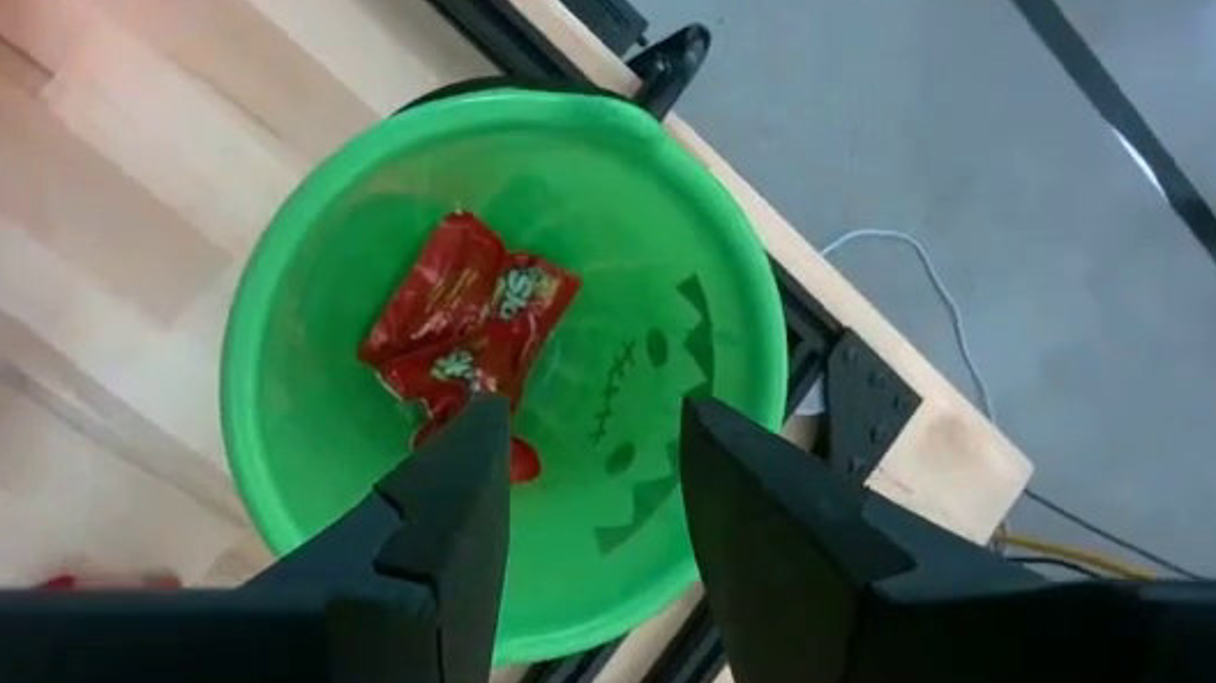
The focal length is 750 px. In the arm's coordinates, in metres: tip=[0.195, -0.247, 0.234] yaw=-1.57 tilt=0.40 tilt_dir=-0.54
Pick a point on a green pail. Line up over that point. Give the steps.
Green pail: at (594, 245)
Going straight down, the gripper lands at: (461, 343)
Error right in the picture: about 0.052 m
Error up in the picture: about 0.040 m
Picture right, in the arm's axes = (cos(yaw), sin(yaw)) = (cos(-1.57), sin(-1.57)) = (0.001, -1.000)
Picture up, in the arm's axes = (-sin(yaw), cos(yaw)) = (1.000, 0.001)
Move = error right * picture right + error up * picture up = 0.052 * (0.001, -1.000) + 0.040 * (1.000, 0.001) = (0.040, -0.052) m
Goal = tip + move = (0.195, -0.247) + (0.040, -0.052) = (0.235, -0.299) m
Length of the move = sqrt(0.040^2 + (-0.052)^2) = 0.066 m
Lined up before moving (within 0.02 m)? 0.066 >= 0.02, so no
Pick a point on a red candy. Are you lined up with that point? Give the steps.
Red candy: at (467, 326)
Going straight down, the gripper lands at: (461, 343)
Error right in the picture: about 0.004 m
Error up in the picture: about 0.007 m
Picture right, in the arm's axes = (cos(yaw), sin(yaw)) = (cos(-1.57), sin(-1.57)) = (0.001, -1.000)
Picture up, in the arm's axes = (-sin(yaw), cos(yaw)) = (1.000, 0.001)
Move = error right * picture right + error up * picture up = 0.004 * (0.001, -1.000) + 0.007 * (1.000, 0.001) = (0.007, -0.004) m
Goal = tip + move = (0.195, -0.247) + (0.007, -0.004) = (0.202, -0.251) m
Length of the move = sqrt(0.007^2 + (-0.004)^2) = 0.008 m
Lined up (within 0.02 m)? 0.008 < 0.02, so yes
